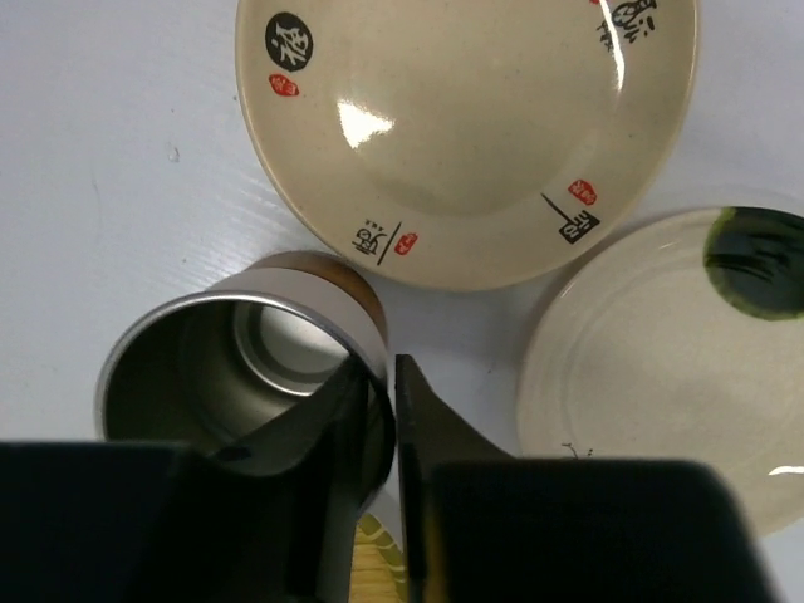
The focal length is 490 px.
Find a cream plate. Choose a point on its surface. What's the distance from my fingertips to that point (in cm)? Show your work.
Where the fingertips would meet: at (380, 363), depth ≈ 14.9 cm
Cream plate: at (459, 145), depth ≈ 18.2 cm
Ahead = object depth - fingertip depth = 18.2 - 14.9 = 3.3 cm
Right of the fingertips ≈ 2.8 cm
Down from the fingertips ≈ -7.7 cm
Distance = sqrt(ahead^2 + right^2 + down^2) = sqrt(3.3^2 + 2.8^2 + (-7.7)^2) = 8.8 cm
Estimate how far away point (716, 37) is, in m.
0.17
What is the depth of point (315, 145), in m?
0.18
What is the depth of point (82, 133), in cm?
18.5
